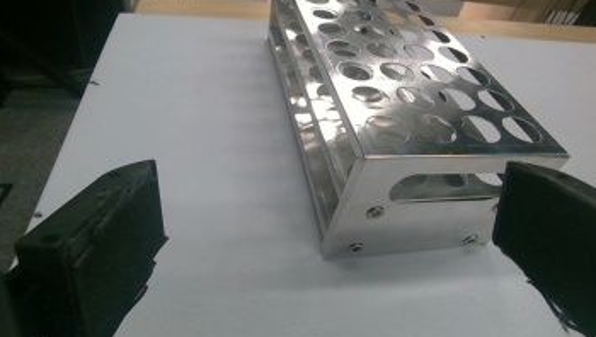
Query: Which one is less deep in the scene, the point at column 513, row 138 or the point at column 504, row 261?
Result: the point at column 513, row 138
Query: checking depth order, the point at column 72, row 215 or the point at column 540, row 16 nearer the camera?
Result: the point at column 72, row 215
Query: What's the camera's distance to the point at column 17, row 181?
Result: 100.0 cm
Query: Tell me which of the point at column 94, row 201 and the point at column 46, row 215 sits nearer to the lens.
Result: the point at column 94, row 201
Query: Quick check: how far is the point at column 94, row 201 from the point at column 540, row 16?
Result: 198.4 cm
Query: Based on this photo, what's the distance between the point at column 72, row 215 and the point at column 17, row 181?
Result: 119.0 cm
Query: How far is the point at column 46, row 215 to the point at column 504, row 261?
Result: 25.3 cm
